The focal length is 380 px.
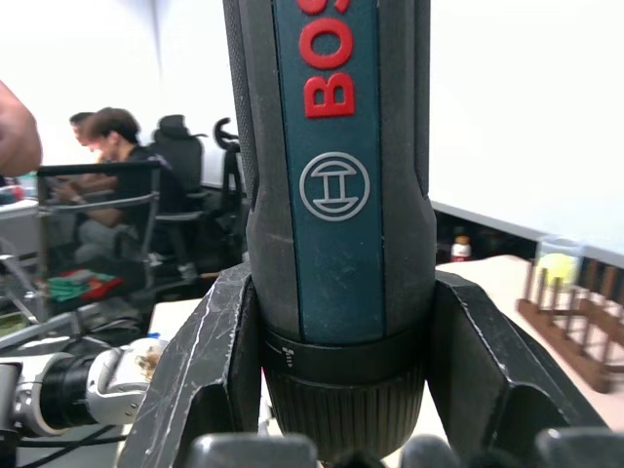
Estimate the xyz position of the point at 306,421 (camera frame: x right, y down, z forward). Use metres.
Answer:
(-0.001, 0.040, 0.080)

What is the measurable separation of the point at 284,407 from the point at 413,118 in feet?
0.209

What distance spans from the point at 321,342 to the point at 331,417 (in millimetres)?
19

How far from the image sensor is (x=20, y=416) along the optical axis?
0.314m

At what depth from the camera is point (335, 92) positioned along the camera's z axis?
0.200 ft

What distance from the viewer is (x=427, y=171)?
69mm

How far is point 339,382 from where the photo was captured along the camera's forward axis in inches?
2.91

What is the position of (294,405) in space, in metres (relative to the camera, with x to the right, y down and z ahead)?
(-0.004, 0.036, 0.079)

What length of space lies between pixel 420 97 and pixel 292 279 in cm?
3.8

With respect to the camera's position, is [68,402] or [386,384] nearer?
[386,384]

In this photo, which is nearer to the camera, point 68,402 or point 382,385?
point 382,385

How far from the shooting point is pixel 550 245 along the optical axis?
712mm

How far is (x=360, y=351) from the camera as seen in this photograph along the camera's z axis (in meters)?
0.071

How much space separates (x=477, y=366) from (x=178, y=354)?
0.161 feet

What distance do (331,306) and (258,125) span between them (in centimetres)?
3.4

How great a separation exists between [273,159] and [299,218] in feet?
0.036

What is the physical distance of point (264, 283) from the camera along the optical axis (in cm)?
7.2

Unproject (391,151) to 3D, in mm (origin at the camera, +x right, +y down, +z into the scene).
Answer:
(13, -13, 64)

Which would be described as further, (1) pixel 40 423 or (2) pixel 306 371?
(1) pixel 40 423

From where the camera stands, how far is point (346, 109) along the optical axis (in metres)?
0.061

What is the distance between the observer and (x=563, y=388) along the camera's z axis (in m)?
0.057
